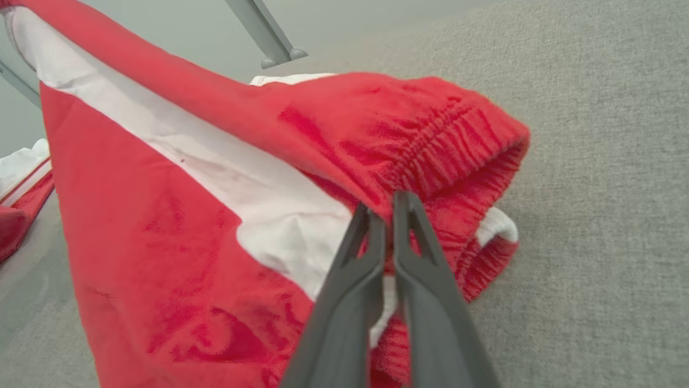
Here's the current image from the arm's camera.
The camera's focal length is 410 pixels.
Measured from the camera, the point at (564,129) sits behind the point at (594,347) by two inches.
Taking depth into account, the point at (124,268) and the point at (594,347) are six inches apart.
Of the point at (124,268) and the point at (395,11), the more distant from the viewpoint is the point at (395,11).
